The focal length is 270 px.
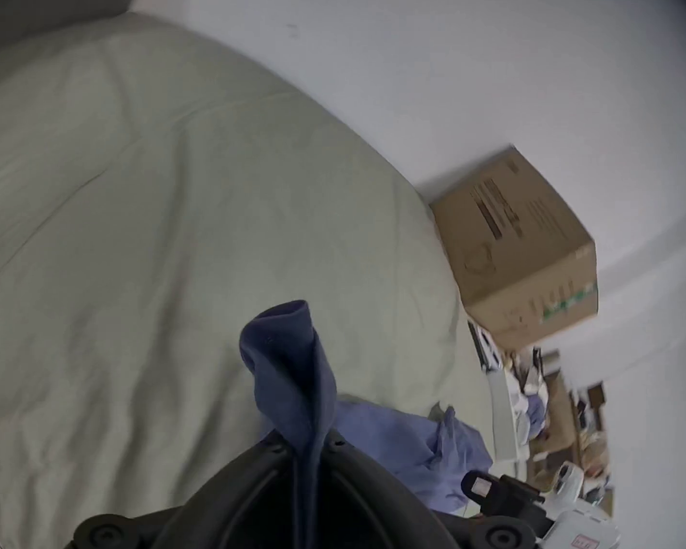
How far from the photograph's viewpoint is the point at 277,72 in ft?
2.600

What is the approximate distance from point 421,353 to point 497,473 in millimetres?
474

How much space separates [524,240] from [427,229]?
346 mm

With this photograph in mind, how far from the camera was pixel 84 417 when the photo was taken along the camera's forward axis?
120 millimetres

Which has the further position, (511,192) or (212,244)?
(511,192)

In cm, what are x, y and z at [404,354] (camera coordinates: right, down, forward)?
(10.9, 13.5, 45.2)

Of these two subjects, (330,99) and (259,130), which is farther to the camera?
(330,99)

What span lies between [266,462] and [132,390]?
0.169 m

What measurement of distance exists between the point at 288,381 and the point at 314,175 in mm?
518

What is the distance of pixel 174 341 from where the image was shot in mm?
205

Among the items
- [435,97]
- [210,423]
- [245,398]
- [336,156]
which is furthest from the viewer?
[435,97]

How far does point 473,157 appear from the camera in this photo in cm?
106.0

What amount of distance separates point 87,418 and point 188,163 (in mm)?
330

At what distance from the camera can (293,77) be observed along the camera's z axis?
0.812 metres

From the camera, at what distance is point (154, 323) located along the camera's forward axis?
0.655ft

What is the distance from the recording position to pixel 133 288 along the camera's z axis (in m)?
0.199

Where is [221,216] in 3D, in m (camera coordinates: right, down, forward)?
(-0.149, -0.076, 0.317)

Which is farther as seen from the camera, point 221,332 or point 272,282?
point 272,282

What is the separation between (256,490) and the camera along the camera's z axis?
0.057 m

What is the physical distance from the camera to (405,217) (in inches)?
32.87

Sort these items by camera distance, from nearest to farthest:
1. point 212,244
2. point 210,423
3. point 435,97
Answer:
point 210,423 < point 212,244 < point 435,97

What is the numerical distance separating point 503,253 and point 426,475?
2.514ft

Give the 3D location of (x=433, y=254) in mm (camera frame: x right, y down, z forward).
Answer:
(294, -69, 865)
